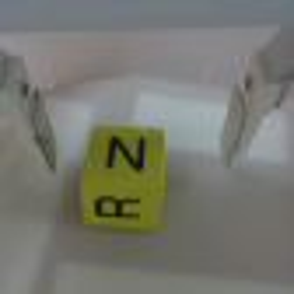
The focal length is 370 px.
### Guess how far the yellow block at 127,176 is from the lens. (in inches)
6 inches

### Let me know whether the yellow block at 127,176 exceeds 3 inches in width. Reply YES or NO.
NO

